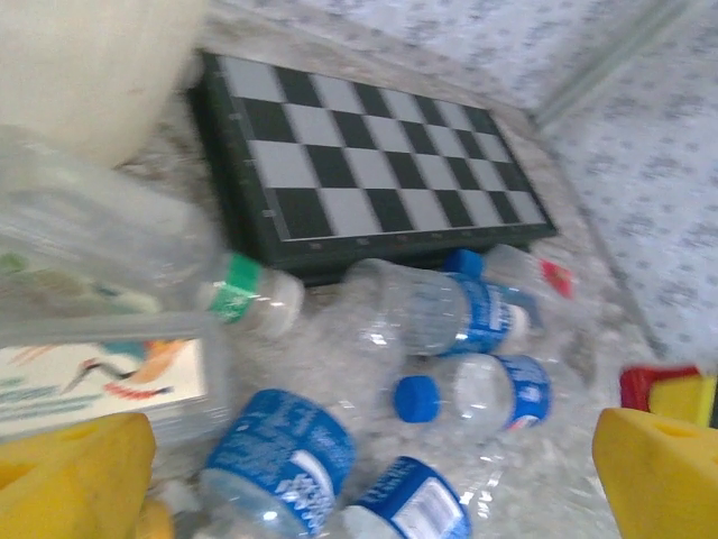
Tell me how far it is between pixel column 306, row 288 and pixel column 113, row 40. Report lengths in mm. 182 mm
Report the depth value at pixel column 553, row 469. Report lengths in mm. 367 mm
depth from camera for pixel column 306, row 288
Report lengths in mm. 316 mm
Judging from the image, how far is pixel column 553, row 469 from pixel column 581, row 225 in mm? 380 mm
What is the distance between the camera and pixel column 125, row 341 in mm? 182 mm
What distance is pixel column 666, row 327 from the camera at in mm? 624 mm
